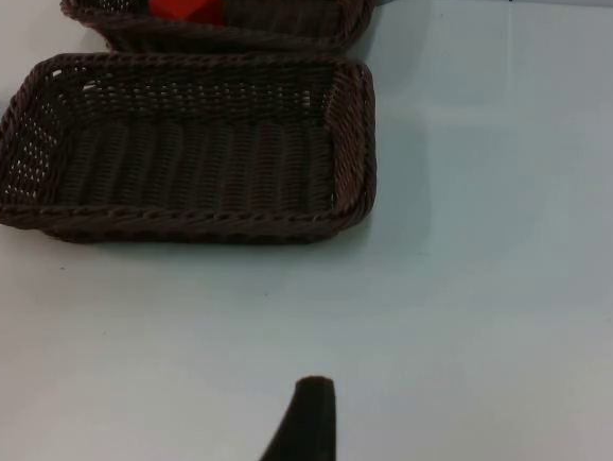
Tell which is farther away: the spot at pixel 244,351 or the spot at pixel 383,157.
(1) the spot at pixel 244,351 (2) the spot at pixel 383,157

2

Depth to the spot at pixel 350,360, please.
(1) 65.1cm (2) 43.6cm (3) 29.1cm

2

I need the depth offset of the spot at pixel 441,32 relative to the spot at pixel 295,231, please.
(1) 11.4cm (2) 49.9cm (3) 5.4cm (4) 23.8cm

4

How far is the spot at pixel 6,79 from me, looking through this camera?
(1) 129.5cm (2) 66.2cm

2

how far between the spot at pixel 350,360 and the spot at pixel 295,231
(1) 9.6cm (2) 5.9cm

1

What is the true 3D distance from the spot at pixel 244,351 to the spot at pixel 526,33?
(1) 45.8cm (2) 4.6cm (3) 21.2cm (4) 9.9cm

1

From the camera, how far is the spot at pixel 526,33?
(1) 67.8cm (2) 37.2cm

1

